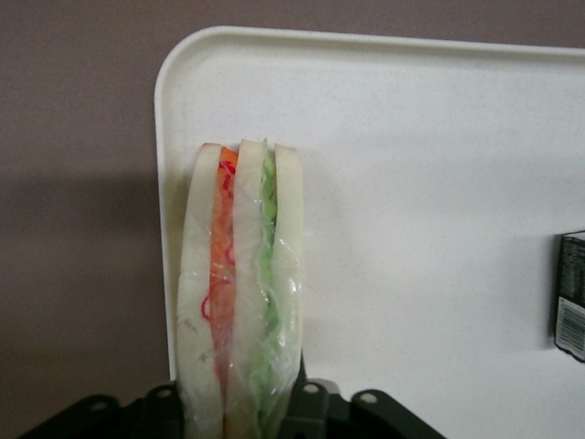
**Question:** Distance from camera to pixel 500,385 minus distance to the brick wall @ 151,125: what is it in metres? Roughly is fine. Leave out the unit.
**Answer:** not in view

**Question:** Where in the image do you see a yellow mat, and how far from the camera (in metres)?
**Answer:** not in frame

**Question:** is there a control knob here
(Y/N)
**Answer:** N

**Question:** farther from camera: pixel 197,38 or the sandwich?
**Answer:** pixel 197,38

